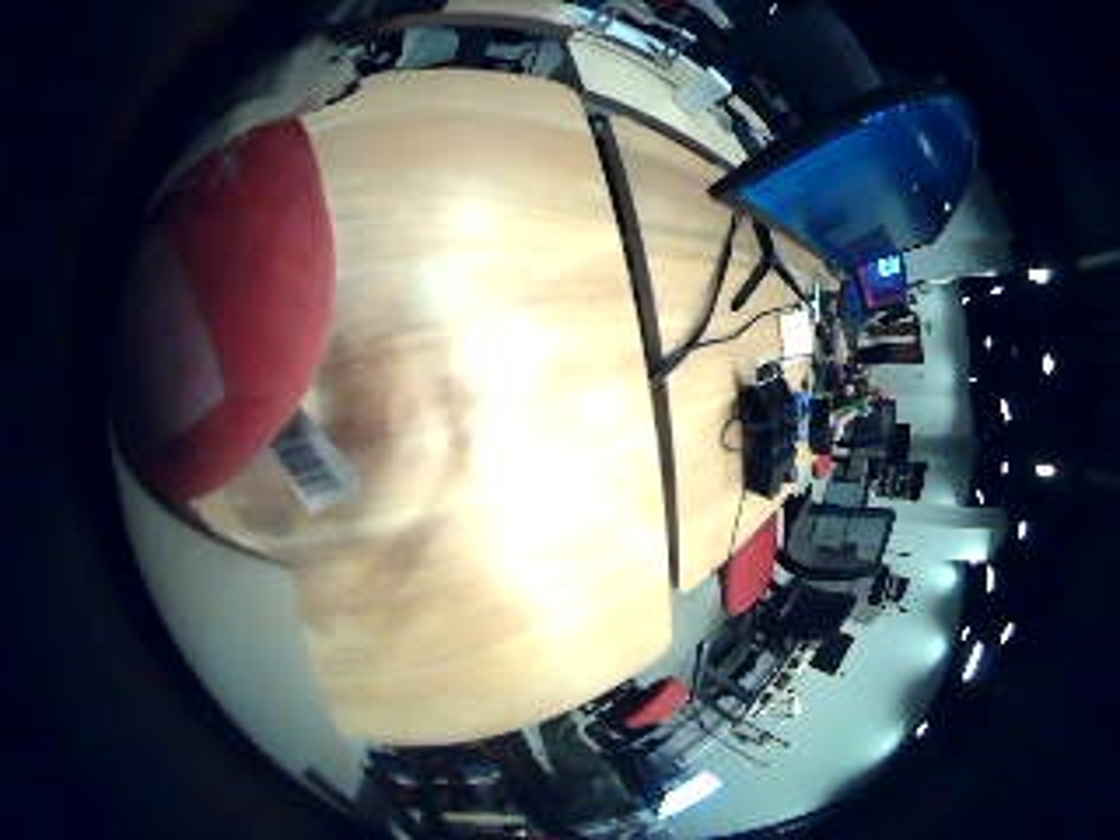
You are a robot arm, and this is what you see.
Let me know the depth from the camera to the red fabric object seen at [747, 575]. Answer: Approximately 83.3 cm.
